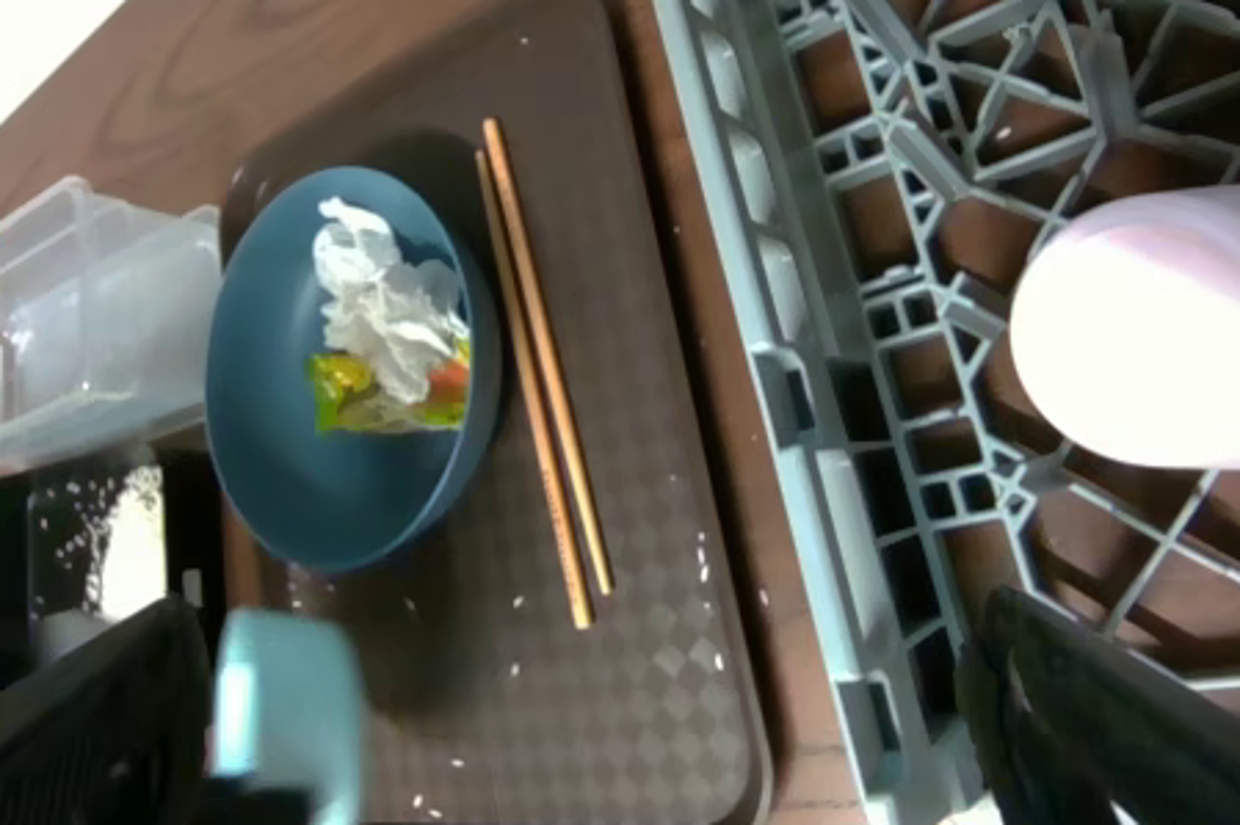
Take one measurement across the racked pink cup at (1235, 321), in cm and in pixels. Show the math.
Real span ~ 5.9 cm
Edge pixels: (1235, 186), (1235, 470)
Span in pixels = 470 - 186 = 284 px
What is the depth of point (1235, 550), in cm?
27.3
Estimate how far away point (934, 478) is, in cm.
31.3
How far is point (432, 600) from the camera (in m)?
0.457
